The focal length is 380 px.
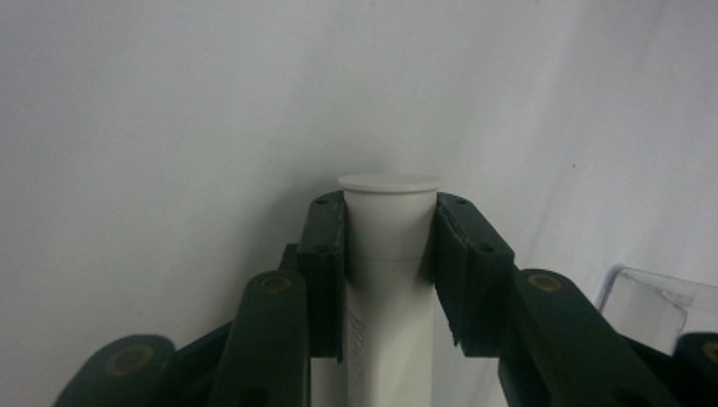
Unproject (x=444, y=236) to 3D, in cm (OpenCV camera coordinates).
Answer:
(1.9, 0.8, 8.6)

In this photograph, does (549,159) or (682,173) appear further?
(682,173)

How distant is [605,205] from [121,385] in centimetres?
16.7

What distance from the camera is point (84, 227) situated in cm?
9.6

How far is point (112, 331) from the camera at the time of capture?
0.10 metres

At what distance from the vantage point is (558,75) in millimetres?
141

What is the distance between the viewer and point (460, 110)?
0.13 meters

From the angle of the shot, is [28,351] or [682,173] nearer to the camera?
[28,351]

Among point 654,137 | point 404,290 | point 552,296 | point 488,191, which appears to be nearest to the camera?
point 552,296

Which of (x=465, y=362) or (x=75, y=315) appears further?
(x=465, y=362)

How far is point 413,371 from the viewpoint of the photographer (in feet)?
0.30

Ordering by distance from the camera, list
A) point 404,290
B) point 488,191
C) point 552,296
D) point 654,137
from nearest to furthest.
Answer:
1. point 552,296
2. point 404,290
3. point 488,191
4. point 654,137

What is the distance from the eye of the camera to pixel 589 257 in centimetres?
15.1

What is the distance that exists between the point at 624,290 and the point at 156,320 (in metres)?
0.17

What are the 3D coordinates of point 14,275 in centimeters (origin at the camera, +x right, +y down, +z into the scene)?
(-8.5, 1.8, 9.2)

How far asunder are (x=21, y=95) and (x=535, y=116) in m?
0.15

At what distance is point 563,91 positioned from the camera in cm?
14.2

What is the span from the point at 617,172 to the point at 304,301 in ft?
0.48

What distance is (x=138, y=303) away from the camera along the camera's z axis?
0.331ft

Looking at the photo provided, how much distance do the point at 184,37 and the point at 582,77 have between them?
0.14m

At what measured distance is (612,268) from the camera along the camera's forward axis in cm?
15.6

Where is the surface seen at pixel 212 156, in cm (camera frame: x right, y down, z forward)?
(-4.1, -1.3, 10.4)

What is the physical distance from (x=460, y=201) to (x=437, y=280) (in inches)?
0.80
